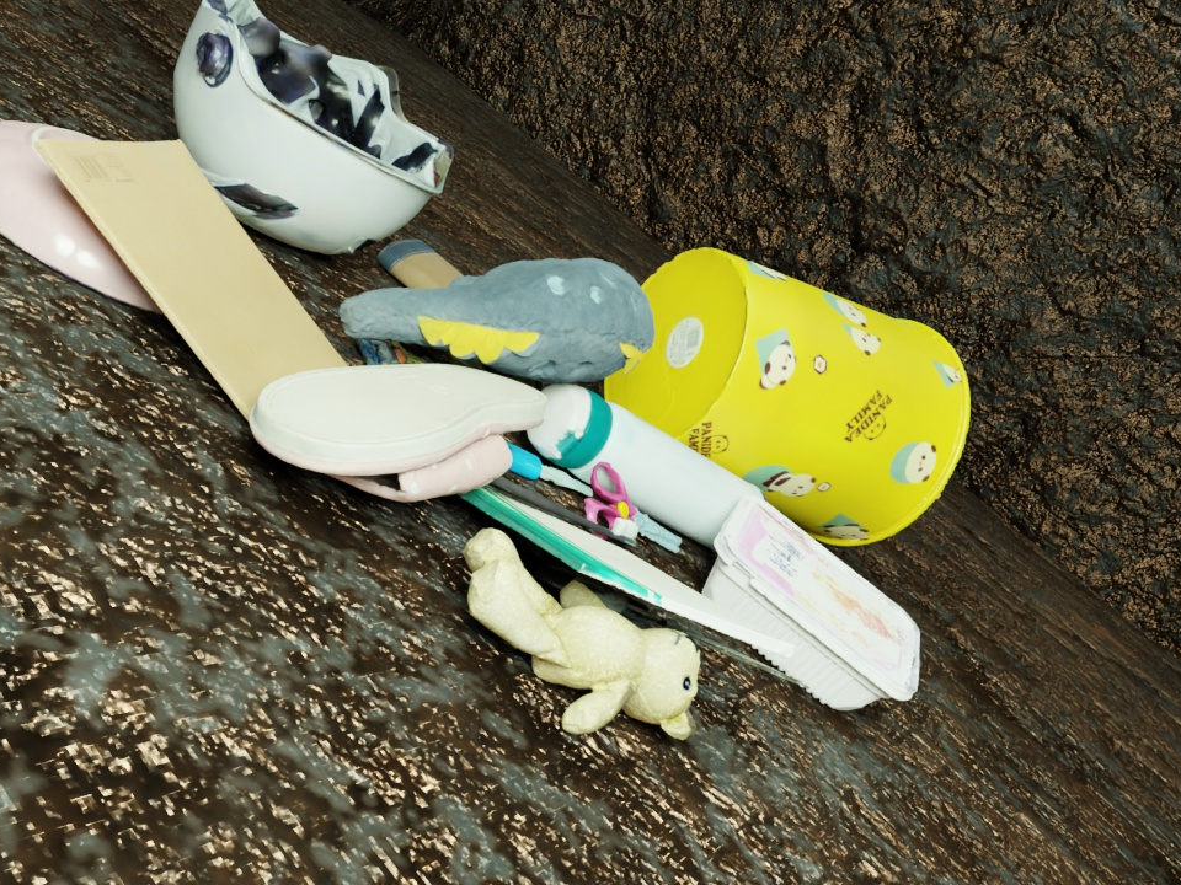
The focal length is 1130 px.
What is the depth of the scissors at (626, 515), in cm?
86.1
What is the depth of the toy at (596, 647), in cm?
58.6
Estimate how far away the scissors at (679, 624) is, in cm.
65.2
